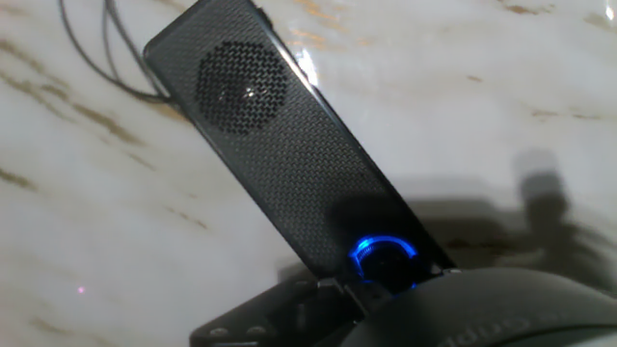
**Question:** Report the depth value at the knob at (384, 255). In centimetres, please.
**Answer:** 21.7 cm

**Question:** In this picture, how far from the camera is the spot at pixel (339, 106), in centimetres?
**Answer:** 26.7 cm

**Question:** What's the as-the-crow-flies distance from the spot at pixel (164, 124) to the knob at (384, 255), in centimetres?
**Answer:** 15.8 cm

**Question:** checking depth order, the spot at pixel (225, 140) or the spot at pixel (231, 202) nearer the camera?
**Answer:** The spot at pixel (225, 140)

